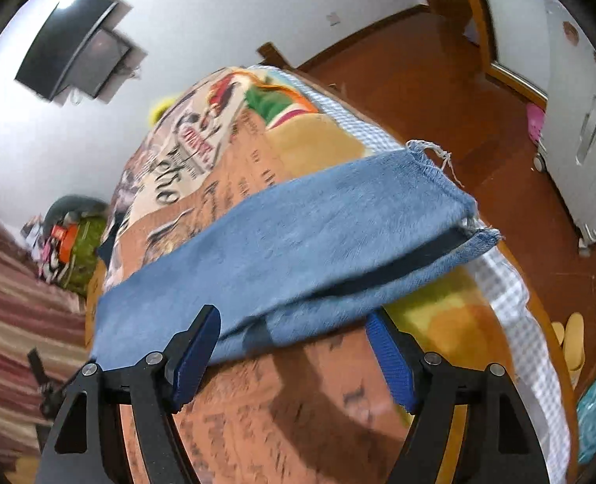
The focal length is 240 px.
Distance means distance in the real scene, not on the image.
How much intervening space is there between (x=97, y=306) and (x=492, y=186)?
1.160 meters

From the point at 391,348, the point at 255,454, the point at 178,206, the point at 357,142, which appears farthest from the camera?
the point at 178,206

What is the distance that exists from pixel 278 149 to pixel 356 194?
0.431 feet

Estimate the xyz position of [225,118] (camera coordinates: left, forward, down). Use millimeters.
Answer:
(149, 442, -258)

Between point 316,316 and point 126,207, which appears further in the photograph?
point 126,207

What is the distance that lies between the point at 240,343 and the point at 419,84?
1.262 meters

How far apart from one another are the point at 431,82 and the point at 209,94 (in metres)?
1.000

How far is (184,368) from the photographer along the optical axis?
0.219 feet

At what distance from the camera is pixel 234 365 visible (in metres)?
0.145

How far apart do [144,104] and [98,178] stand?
0.673 m

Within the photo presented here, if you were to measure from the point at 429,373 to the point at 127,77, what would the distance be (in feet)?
5.658

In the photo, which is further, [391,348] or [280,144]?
[280,144]

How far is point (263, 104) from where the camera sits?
34.9 centimetres

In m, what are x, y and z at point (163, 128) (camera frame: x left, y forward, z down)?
(0.432, 0.638, -0.373)

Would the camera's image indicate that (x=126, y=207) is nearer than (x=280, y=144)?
No

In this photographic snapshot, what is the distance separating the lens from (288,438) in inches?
3.89

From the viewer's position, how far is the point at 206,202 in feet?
1.169

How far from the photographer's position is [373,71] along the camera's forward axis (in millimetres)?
1052

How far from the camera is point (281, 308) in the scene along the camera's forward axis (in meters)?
0.134

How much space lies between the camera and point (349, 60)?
3.921 ft

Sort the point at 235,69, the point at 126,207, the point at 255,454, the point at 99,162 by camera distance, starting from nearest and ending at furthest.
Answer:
the point at 255,454, the point at 235,69, the point at 126,207, the point at 99,162

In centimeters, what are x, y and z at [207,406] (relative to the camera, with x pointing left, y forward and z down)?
(6.5, 13.8, 12.0)

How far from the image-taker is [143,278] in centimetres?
30.6
